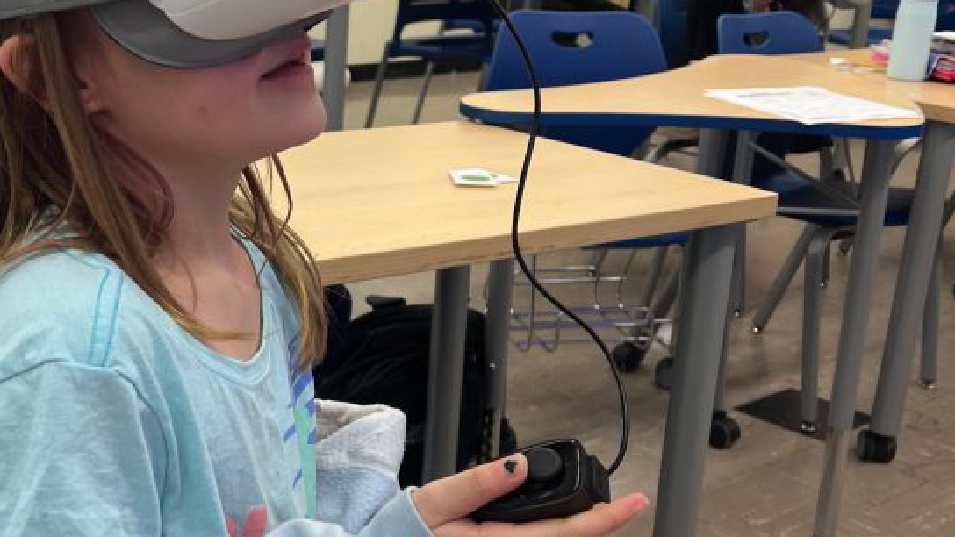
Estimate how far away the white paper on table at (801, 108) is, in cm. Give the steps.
Edges: (705, 92), (922, 121)
True span ~ 40.0 cm
Span in pixels = sqrt((922 - 705)**2 + (121 - 92)**2) = 219 px
Focal length ~ 1270 px
Depth = focal length * true span / span in pixels = 1270 * 40.0 / 219 = 232.0 cm
